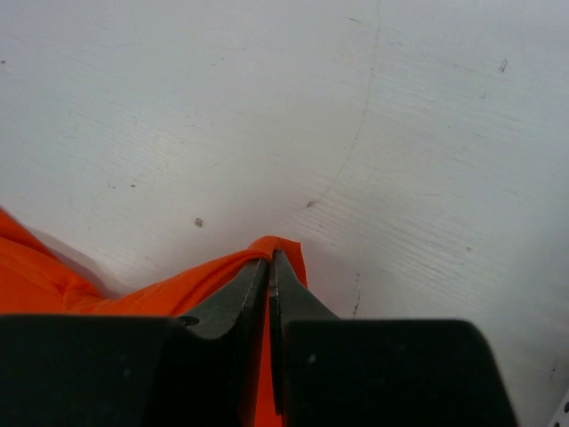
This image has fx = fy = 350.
[request] the depth at point (203, 123)?
[reply] 0.227 m
[request] Pick the nearer of point (504, 203) and point (125, 294).
[reply] point (504, 203)
[request] Checking: how far is point (174, 92) from my camera right now?
[reply] 0.232 m
[request] how far away is point (105, 363) from the camera in this shot
[reply] 0.030 m
[request] Let me know whether point (314, 378) is farther from the camera than 0.018 m. Reply YES or NO.
[reply] YES
[request] Depth estimate for point (325, 274), please.
[reply] 0.206 m
